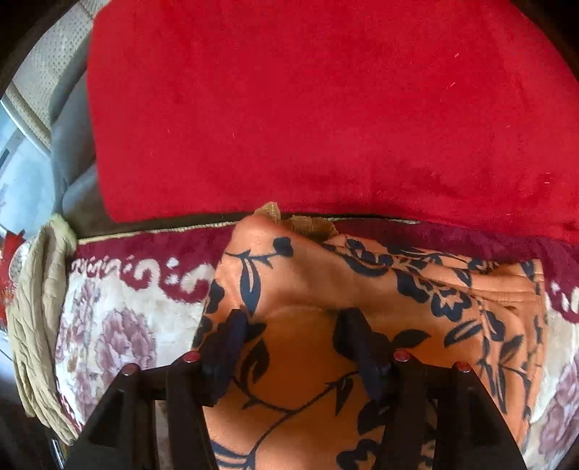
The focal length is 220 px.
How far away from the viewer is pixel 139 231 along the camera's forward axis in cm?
28.4

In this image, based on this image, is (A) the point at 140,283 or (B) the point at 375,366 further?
(A) the point at 140,283

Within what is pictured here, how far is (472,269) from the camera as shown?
0.126 m

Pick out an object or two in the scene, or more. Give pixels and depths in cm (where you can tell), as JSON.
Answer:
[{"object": "garment", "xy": [308, 362], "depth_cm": 10.2}, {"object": "beige folded cloth", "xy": [36, 307]}]

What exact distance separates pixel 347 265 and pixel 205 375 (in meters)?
0.088

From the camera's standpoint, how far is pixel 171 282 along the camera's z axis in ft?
0.662

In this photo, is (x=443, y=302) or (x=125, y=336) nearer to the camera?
(x=443, y=302)

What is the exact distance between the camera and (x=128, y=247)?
0.262 m

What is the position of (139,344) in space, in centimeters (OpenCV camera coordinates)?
(-16.4, 9.7, 18.0)

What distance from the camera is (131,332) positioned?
0.620ft

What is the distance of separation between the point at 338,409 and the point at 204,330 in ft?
0.273

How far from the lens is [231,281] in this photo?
12.2 cm

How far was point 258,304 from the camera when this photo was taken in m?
0.117

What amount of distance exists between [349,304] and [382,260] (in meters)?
0.039

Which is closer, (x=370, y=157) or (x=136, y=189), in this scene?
(x=370, y=157)

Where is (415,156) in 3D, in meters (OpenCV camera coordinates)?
(0.105, -0.085, 0.157)

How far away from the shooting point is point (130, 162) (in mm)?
252

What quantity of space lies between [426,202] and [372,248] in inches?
3.14
